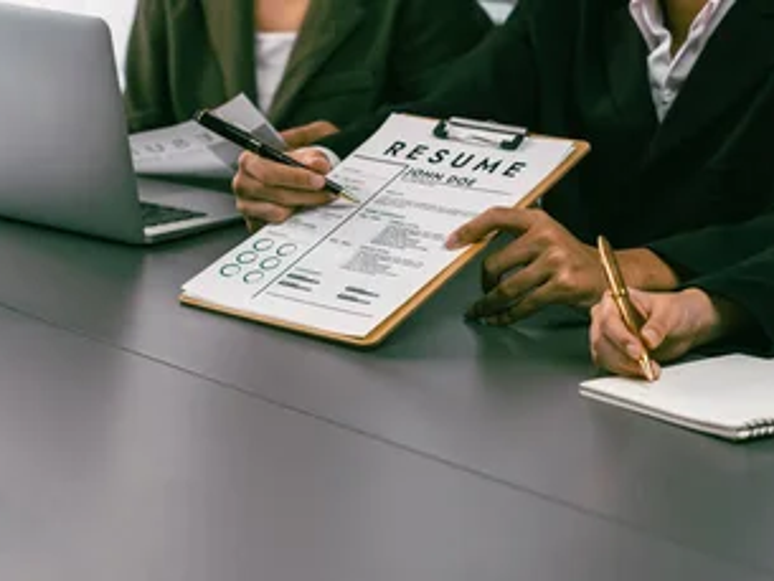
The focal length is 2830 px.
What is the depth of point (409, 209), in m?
2.401
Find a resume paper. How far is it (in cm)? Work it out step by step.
Location: (376, 232)
Edge pixels: (194, 298), (564, 140)
Apparent span = sqrt((564 - 194)^2 + (298 - 140)^2) = 402 px
True span: about 34.1 cm
Depth = focal length * true span / apparent span = 2830 * 34.1 / 402 = 240.1 cm
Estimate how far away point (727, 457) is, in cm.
203.4
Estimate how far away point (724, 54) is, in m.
2.535
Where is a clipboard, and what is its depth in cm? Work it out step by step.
Location: (458, 265)
Edge pixels: (290, 331), (564, 138)
Apparent span = sqrt((564 - 290)^2 + (331 - 138)^2) = 335 px
True span: about 29.2 cm
Depth = focal length * true span / apparent span = 2830 * 29.2 / 335 = 246.7 cm
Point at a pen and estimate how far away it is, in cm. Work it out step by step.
Location: (260, 148)
Edge pixels: (194, 115), (359, 201)
Apparent span = sqrt((359 - 194)^2 + (201 - 115)^2) = 186 px
True span: about 16.6 cm
Depth = focal length * true span / apparent span = 2830 * 16.6 / 186 = 252.6 cm
